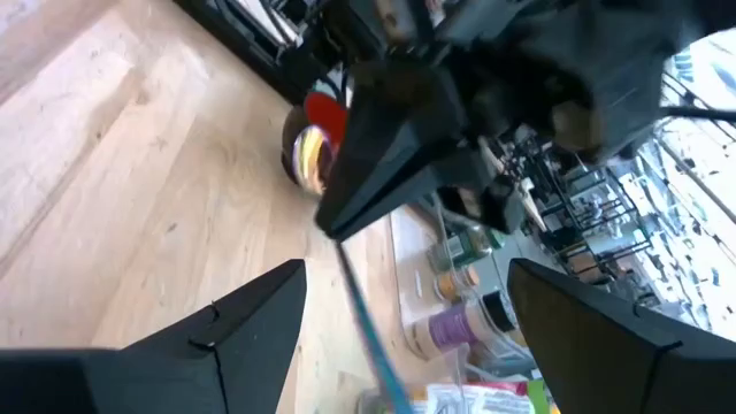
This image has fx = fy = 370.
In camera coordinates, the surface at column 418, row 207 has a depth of 651 mm.
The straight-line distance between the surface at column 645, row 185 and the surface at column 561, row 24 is 5836 mm.
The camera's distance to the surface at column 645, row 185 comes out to 4807 mm.
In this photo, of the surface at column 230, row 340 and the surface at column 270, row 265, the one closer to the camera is the surface at column 230, row 340.
